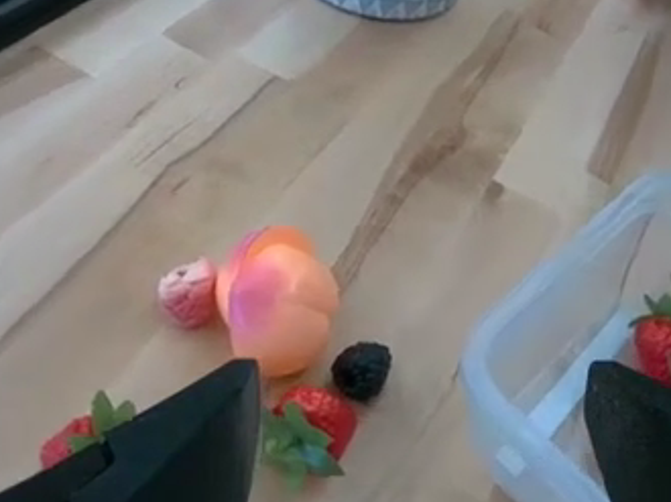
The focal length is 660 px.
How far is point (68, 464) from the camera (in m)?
0.069
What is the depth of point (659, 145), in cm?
44.7
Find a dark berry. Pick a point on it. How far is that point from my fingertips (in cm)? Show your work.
Where the fingertips would meet: at (426, 388), depth ≈ 11.0 cm
Dark berry: at (360, 368), depth ≈ 28.3 cm
Ahead = object depth − fingertip depth = 28.3 − 11.0 = 17.3 cm
Right of the fingertips ≈ -1.2 cm
Down from the fingertips ≈ 2.2 cm
Straight-line distance = √(ahead² + right² + down²) = √(17.3² + (-1.2)² + 2.2²) = 17.5 cm
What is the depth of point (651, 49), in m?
0.523
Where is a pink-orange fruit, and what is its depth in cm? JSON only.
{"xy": [275, 299], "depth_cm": 26.9}
